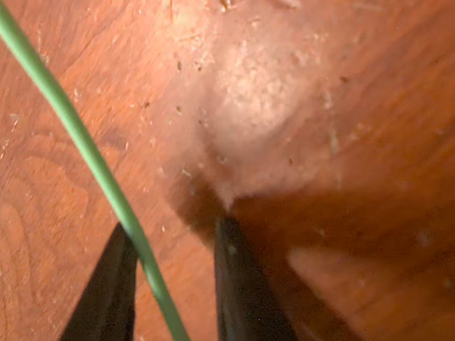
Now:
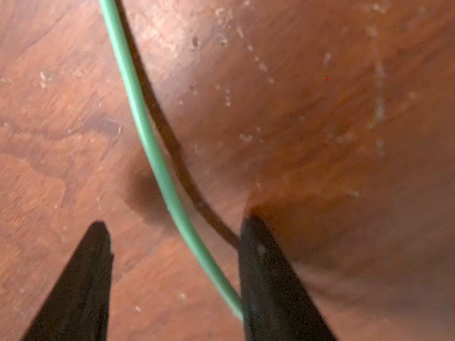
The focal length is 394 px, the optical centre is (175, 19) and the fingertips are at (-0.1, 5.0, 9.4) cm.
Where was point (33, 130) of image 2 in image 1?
[68, 140]
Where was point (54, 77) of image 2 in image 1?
[83, 93]
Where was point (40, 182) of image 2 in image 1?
[71, 190]
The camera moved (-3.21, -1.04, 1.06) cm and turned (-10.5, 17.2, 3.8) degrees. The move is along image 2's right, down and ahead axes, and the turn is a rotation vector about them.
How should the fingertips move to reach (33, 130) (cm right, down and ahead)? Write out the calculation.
In image 1: (68, 140)
Lens distortion: small
With the camera's turn undone = (68, 140) rotated by (10.5, -17.2, -3.8) degrees = (-60, 86)
Disparity in x = -60 - 33 = -93 px
Pixels from centre = -60 - 175 = -235 px
Depth = (focal length * move right - pixels from centre * move ahead) / disparity = (394 * (-3.21) - (-235) * 1.06) / (-93) = (-1264.74 - (-249.1)) / (-93) = -1015.64 / (-93) = 10.9 cm
Right of the camera: about -3.9 cm
Down from the camera: about 2.9 cm
Offset = (right, down, depth) - fingertips = (-3.9, 2.9, 10.9) - (-0.1, 5.0, 9.4) = (-3.8, -2.1, 1.5) cm
If I closed now, would that point be between the fingertips? no
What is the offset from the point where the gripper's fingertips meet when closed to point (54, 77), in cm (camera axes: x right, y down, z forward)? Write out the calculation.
In image 1: (83, 93)
Lens distortion: small
With the camera's turn undone = (83, 93) rotated by (10.5, -17.2, -3.8) degrees = (-49, 35)
Disparity in x = -49 - 54 = -103 px
Pixels from centre = -49 - 175 = -224 px
Depth = (focal length * move right - pixels from centre * move ahead) / disparity = (394 * (-3.21) - (-224) * 1.06) / (-103) = (-1264.74 - (-237.44)) / (-103) = -1027.3 / (-103) = 10.0 cm
Right of the camera = (x - centre x) * depth / focal length = (54 - 175) * 10.0 / 394 = -3.1 cm
Down from the camera = (y - centre y) * depth / focal length = (77 - 19) * 10.0 / 394 = 1.5 cm
Offset = (right, down, depth) - fingertips = (-3.1, 1.5, 10.0) - (-0.1, 5.0, 9.4) = (-3.0, -3.5, 0.6) cm
If I closed now, would that point be between the fingertips? no
